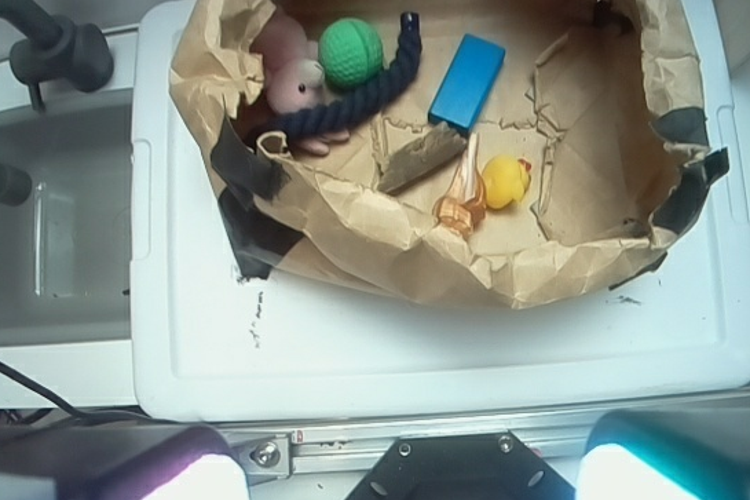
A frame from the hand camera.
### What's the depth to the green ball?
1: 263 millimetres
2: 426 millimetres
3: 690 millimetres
1: 263 millimetres

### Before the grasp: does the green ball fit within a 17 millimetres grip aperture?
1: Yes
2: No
2: No

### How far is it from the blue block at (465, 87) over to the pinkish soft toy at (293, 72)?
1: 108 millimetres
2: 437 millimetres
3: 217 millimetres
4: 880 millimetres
1: 108 millimetres

